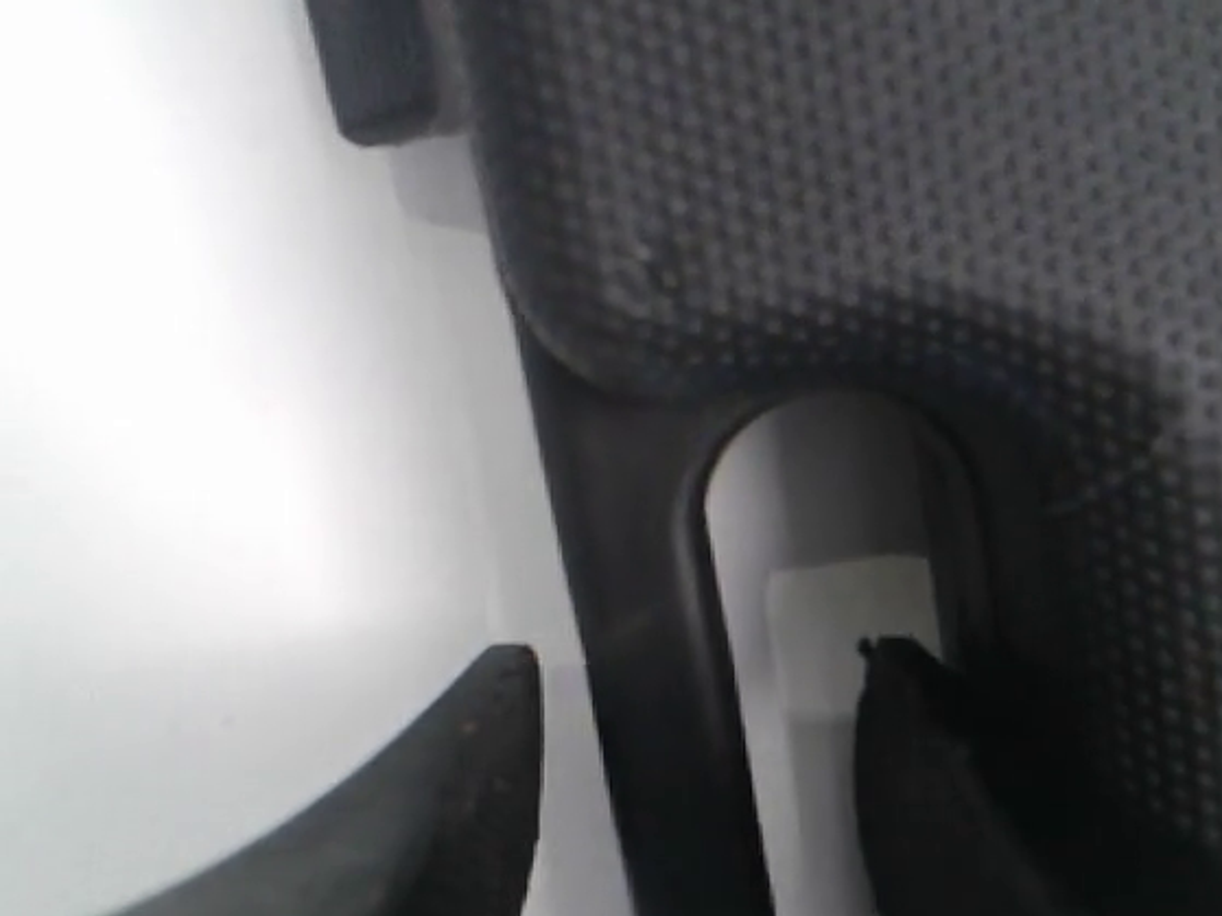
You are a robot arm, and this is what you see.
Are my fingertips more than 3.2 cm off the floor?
nope
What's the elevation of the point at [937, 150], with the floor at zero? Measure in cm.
5.8
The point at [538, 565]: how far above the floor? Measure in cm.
0.0
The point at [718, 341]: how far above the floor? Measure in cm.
5.6
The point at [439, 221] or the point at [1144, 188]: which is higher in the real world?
point at [1144, 188]
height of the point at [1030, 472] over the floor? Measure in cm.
5.1
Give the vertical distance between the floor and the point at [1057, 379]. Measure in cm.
5.6
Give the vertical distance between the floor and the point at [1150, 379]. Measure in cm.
5.8
